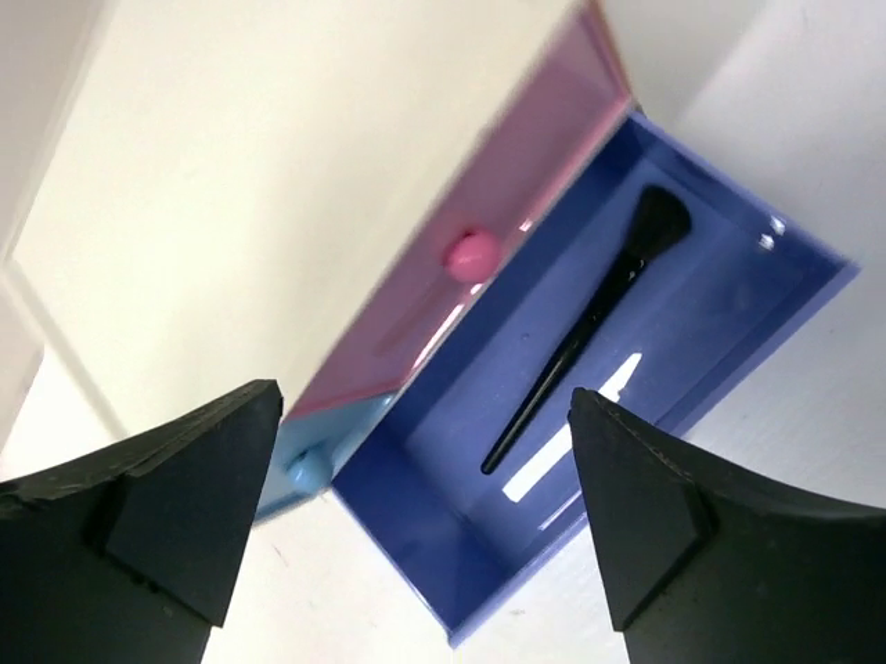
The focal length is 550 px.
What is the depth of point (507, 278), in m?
0.299
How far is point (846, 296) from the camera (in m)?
0.233
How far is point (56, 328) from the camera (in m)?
0.229
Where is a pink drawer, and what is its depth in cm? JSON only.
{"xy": [571, 103], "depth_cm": 15.9}
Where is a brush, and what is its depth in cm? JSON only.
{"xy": [659, 222], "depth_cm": 25.6}
